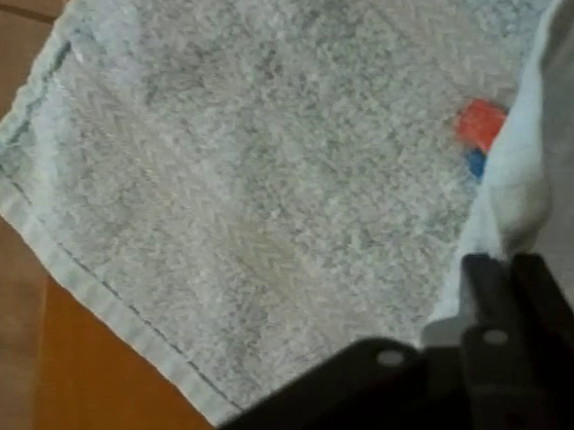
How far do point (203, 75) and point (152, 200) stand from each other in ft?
0.16

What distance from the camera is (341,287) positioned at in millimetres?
249

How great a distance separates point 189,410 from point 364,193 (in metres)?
0.12

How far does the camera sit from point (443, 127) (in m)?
0.22

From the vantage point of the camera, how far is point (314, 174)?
23.9cm

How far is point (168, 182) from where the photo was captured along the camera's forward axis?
25.9 centimetres

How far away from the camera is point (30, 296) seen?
1499mm

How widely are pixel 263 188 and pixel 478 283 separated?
10.9cm

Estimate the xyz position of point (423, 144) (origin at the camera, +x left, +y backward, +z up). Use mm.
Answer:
(-41, -227, 22)

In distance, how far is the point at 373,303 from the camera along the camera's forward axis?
0.25 meters

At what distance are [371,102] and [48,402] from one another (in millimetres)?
182

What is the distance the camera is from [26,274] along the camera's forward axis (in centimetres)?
148.4

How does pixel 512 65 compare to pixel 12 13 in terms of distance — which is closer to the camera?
pixel 512 65

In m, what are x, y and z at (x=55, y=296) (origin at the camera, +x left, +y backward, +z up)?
(0.086, -0.295, -0.031)

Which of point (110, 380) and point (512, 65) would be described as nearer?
point (512, 65)

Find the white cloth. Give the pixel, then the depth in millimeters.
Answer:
(284,124), 238 millimeters

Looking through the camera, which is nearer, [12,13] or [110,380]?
[110,380]

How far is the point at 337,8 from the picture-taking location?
0.728 feet
